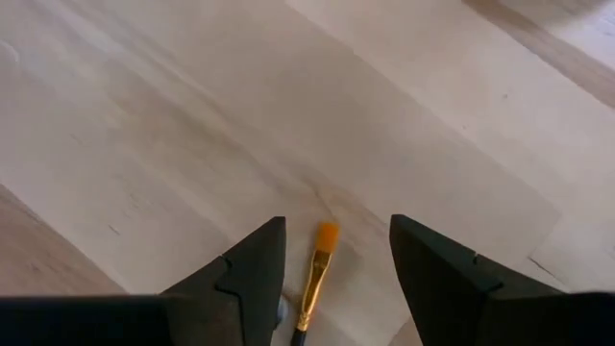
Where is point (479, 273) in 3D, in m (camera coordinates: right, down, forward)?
(0.035, 0.021, 0.065)

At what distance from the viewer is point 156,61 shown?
0.431 feet

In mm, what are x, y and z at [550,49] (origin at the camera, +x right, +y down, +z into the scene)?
(95, -50, 124)

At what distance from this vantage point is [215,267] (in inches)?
2.66

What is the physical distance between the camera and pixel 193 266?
4.98 inches

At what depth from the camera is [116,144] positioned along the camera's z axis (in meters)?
0.131

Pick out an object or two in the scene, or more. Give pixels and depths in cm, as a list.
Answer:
- orange-tipped brush (315,277): 12.3 cm

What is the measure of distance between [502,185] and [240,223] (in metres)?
0.106

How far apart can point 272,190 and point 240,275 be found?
6.4 cm

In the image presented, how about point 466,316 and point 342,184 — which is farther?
point 342,184

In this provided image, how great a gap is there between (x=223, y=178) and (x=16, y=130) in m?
0.094

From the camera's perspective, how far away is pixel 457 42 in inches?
4.95

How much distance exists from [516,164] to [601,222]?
3.9cm

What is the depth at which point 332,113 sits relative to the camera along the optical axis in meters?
0.127

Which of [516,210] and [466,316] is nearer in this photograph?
[466,316]

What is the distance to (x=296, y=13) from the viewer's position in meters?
0.129

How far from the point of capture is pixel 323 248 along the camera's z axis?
0.404 ft
